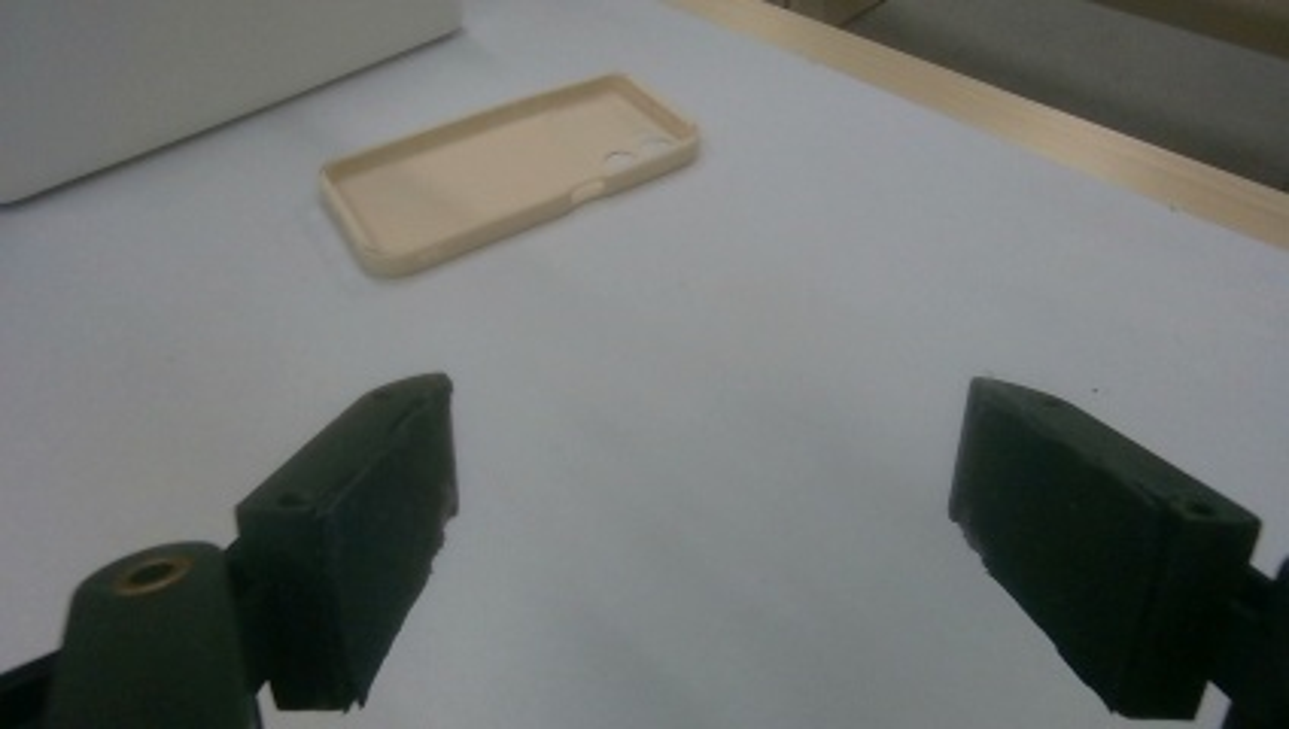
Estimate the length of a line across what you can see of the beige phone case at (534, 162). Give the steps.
Real size: about 17.2 cm
Edge pixels: (341, 227), (679, 115)
Size in pixels = sqrt((679 - 341)^2 + (227 - 115)^2) = 356 px
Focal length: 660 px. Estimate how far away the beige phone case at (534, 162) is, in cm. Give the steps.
Distance from the camera = focal length * real size / size in pixels = 660 * 17.2 / 356 = 31.9 cm
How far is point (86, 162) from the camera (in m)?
0.29
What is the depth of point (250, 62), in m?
0.32
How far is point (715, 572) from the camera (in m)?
0.20
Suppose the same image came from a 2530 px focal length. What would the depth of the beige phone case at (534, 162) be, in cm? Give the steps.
Distance from the camera = focal length * real size / size in pixels = 2530 * 17.2 / 356 = 122.2 cm
